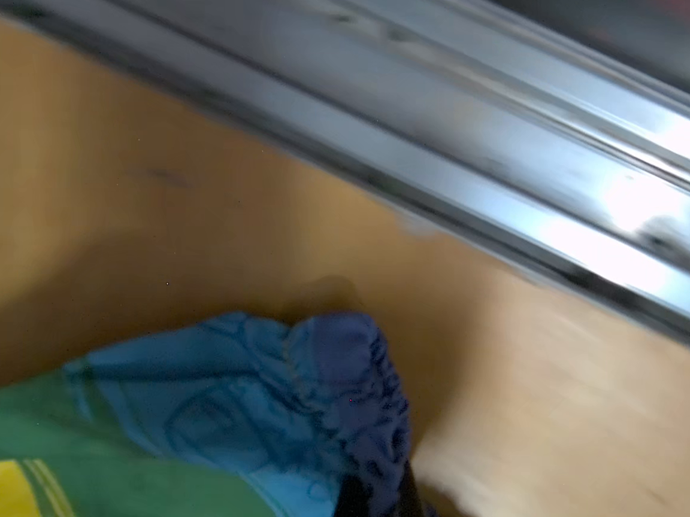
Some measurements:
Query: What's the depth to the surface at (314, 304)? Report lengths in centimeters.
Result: about 9.6 cm
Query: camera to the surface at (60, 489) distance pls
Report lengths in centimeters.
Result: about 10.5 cm
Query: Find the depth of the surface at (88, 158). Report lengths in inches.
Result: about 3.9 in
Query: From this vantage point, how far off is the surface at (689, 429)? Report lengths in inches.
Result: about 3.4 in
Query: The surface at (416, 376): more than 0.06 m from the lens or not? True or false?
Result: true
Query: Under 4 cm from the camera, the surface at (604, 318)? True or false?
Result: false
